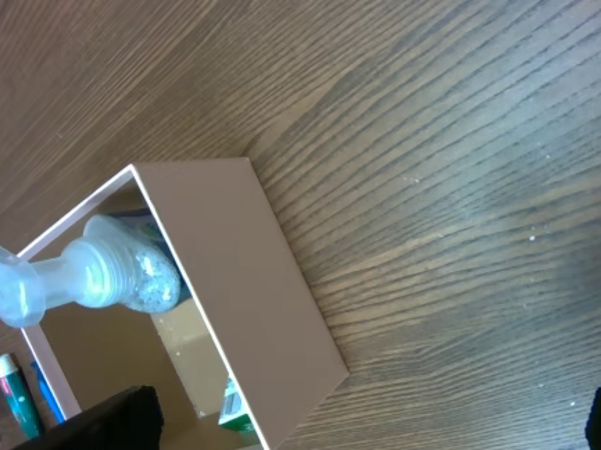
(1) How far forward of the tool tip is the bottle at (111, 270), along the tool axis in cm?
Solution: 15cm
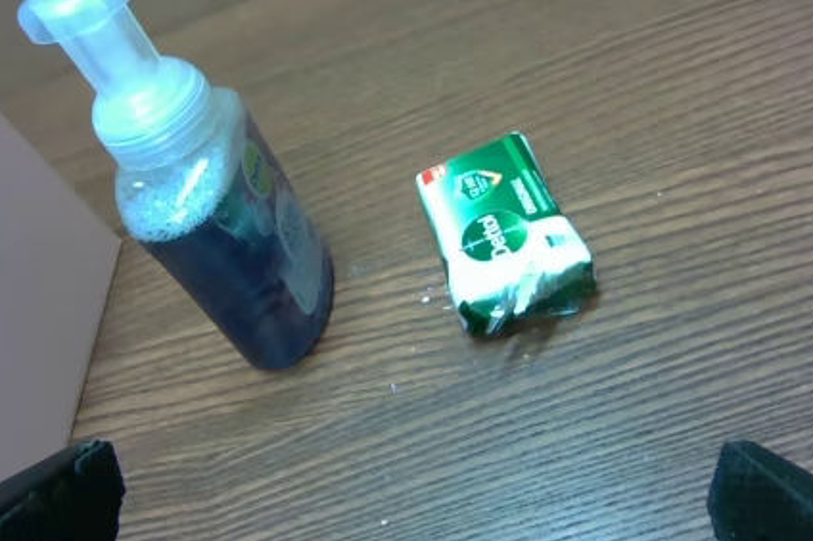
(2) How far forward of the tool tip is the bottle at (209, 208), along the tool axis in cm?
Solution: 13cm
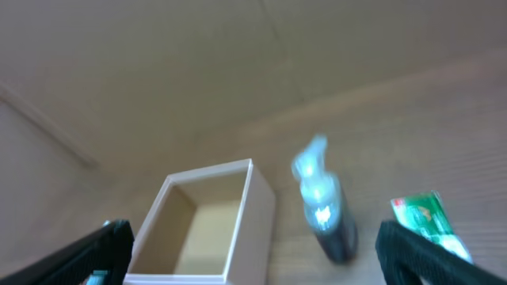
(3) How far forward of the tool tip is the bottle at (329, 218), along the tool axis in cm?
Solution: 15cm
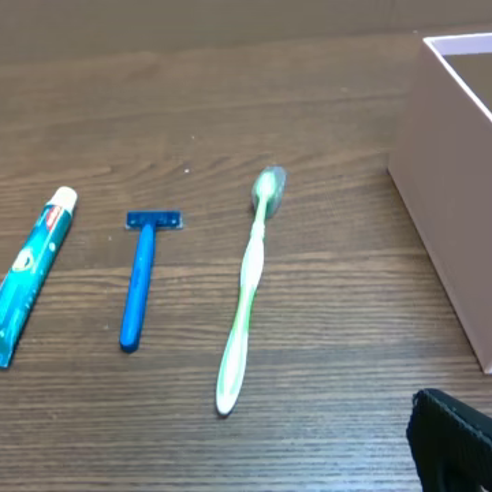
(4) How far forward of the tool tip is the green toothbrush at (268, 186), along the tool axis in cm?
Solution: 24cm
